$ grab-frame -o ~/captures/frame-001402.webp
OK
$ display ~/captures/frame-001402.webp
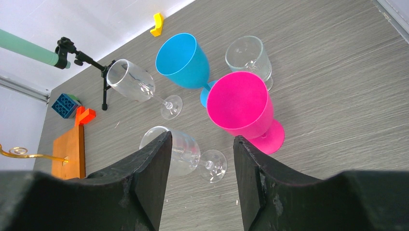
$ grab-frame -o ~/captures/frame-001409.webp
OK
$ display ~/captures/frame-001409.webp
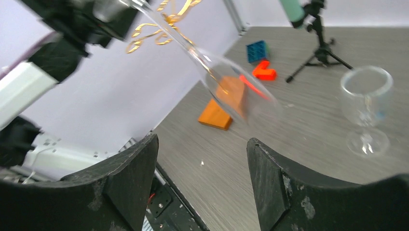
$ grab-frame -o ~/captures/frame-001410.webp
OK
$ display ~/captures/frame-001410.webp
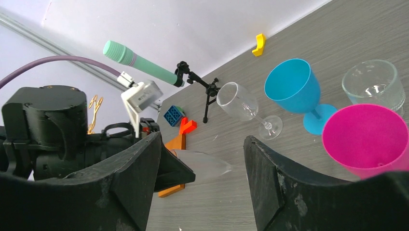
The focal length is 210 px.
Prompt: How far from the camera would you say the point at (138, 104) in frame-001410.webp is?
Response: Close to 26.5 centimetres.

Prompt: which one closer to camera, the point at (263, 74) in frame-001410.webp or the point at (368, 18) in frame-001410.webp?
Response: The nearer one is the point at (368, 18) in frame-001410.webp.

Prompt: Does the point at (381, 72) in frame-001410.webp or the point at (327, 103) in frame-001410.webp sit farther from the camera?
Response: The point at (327, 103) in frame-001410.webp.

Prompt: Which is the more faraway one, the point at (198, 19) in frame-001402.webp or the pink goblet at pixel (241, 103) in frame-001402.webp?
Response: The point at (198, 19) in frame-001402.webp, by depth.

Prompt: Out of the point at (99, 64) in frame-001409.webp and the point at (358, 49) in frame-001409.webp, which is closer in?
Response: The point at (358, 49) in frame-001409.webp sits closer.

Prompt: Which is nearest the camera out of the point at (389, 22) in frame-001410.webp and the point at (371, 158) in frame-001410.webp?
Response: The point at (371, 158) in frame-001410.webp is nearer the lens.

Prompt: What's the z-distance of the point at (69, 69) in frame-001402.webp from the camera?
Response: I'd estimate 84.9 centimetres.

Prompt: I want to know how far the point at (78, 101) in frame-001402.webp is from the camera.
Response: Roughly 76.2 centimetres from the viewpoint.

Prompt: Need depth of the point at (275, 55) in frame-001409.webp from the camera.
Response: I'd say 72.9 centimetres.

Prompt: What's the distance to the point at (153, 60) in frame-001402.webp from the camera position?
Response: It's 65.0 centimetres away.

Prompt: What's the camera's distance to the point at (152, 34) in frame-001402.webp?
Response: 70.3 centimetres from the camera.

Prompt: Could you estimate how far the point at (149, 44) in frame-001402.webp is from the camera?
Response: 68.9 centimetres, roughly.

